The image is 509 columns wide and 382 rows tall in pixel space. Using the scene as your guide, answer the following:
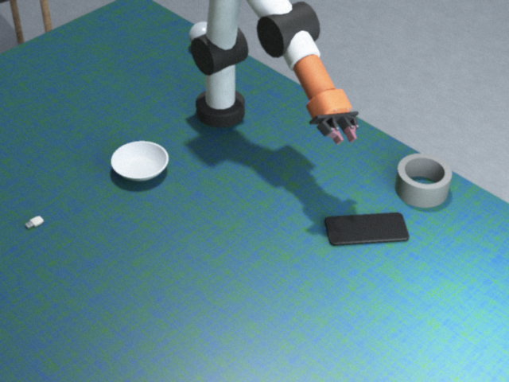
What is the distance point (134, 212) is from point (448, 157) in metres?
1.775

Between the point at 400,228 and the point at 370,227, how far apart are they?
55 millimetres

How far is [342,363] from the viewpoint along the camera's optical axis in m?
1.408

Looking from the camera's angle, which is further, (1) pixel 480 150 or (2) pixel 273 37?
(1) pixel 480 150

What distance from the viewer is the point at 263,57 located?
11.838 ft

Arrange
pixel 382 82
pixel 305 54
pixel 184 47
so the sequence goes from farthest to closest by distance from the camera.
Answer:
pixel 382 82 → pixel 184 47 → pixel 305 54

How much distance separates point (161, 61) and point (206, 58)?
0.305m

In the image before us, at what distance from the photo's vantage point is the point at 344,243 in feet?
5.233

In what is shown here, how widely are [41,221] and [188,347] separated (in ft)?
1.308

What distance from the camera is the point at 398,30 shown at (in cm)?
377.4

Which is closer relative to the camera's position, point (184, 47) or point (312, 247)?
point (312, 247)

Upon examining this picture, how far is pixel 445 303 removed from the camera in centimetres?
150.2

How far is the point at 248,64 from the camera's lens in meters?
2.016

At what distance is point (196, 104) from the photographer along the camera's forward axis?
72.74 inches

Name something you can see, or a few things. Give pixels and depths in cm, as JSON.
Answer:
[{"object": "phone", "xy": [366, 228], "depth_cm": 162.0}, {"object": "bowl", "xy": [139, 161], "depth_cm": 175.6}]

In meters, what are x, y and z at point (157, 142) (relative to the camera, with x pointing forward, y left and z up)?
(1.807, 0.199, 0.100)

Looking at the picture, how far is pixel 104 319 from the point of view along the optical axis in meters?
1.466

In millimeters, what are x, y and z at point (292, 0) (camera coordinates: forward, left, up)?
(3943, -169, 850)
